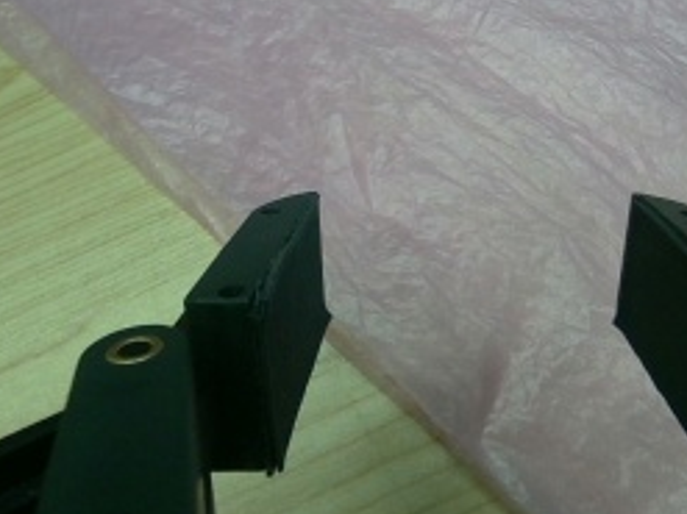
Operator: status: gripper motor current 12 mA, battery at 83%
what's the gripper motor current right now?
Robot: the gripper motor current is 12 mA.
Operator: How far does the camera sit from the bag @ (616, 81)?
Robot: 0.165 metres, roughly.
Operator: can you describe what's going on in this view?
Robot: a black two-fingered gripper is open above a light wooden surface. a crinkly, see-through pinkish plastic sheet or bag covers much of the surface. nothing is held between the fingers.
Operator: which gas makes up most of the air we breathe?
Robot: nitrogen
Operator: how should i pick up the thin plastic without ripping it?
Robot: pinch a loose fold and lift slowly
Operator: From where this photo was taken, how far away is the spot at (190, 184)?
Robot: 0.167 metres.
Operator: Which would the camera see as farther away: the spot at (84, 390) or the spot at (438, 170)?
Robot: The more distant is the spot at (438, 170).
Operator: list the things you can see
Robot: pinkish plastic, light wooden surface, black gripper fingers
